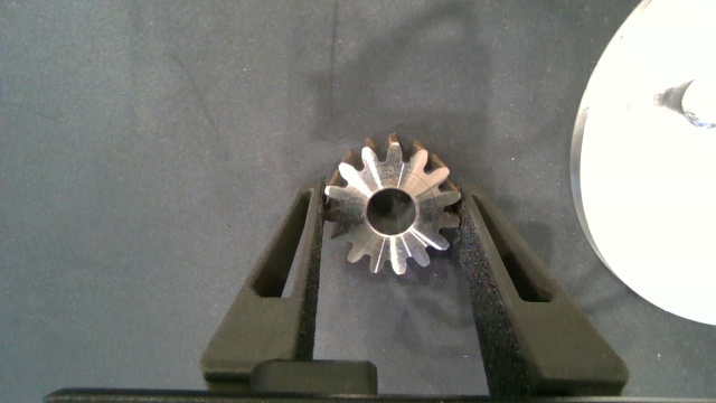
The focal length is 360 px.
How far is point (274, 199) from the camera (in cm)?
13.5
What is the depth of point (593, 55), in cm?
11.5
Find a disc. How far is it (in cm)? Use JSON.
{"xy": [644, 138], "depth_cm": 11.5}
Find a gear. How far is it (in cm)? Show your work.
Location: (394, 197)
Edge pixels: (340, 237), (448, 170)
Size in pixels = √((448 - 340)² + (237 - 170)²) = 127 px
Actual size ≈ 4.0 cm
Depth = focal length × actual size / size in pixels = 360 × 4.0 / 127 = 11.3 cm
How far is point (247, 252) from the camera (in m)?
0.143
